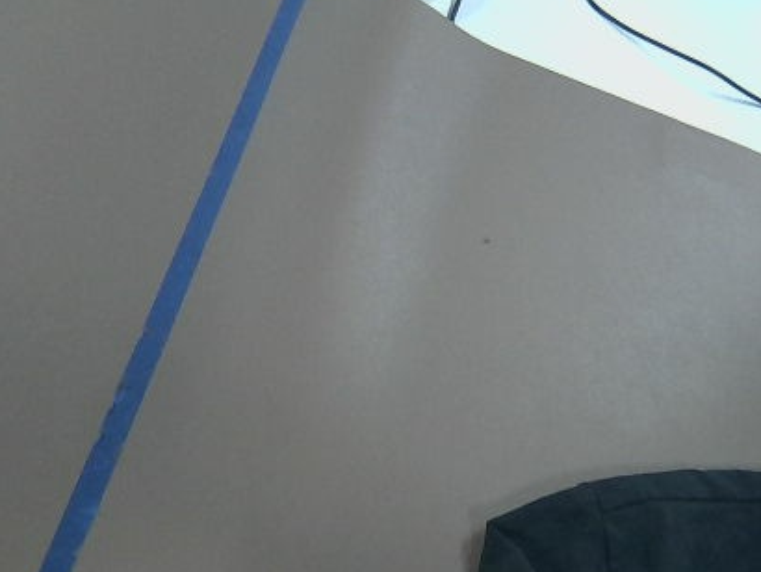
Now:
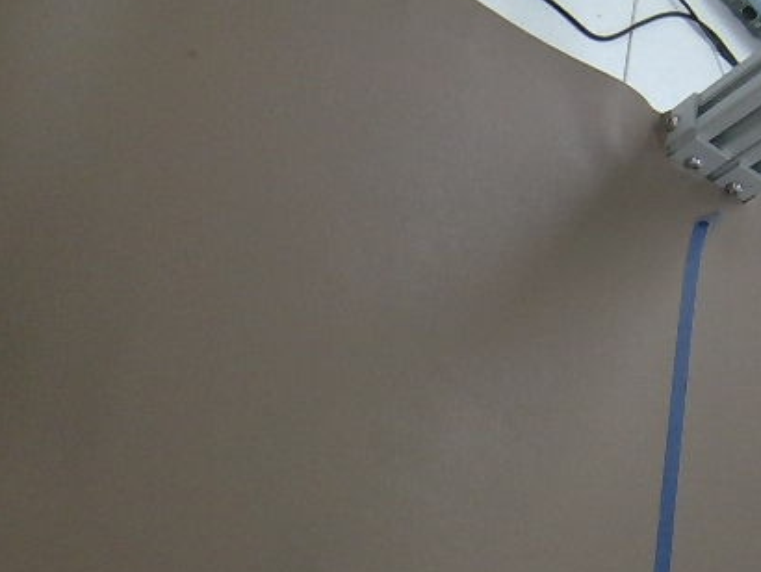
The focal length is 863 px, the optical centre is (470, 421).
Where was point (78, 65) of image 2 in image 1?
[396, 270]
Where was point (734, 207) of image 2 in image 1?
out of view
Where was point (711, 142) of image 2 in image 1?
out of view
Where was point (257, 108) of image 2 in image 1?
[544, 281]
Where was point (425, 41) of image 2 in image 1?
[685, 190]
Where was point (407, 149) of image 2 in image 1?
[681, 296]
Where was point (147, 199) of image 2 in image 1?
[462, 380]
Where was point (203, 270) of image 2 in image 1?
[514, 438]
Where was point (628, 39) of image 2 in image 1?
out of view
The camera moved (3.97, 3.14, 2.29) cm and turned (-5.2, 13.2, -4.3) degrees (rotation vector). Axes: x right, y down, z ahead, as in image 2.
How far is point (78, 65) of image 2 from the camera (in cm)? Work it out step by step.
Same point in image 1: (396, 270)
Lens distortion: small
Corrected for the turn = (396, 270) rotated by (5.2, -13.2, 4.3) degrees = (200, 165)
Shift in x = 200 − 78 = 122 px
Pixels from centre = 200 − 470 = -270 px
Depth = (focal length × move right − pixels from centre × move ahead) ÷ shift = (863 × 3.97 − (-270) × 2.29) ÷ 122 = (3426.11 − (-618.3)) ÷ 122 = 4044.41 ÷ 122 = 33.2 cm
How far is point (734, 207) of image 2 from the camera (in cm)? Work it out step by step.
Same point in image 1: out of view, so can't triangulate
Estimated depth ≈ 51.4 cm
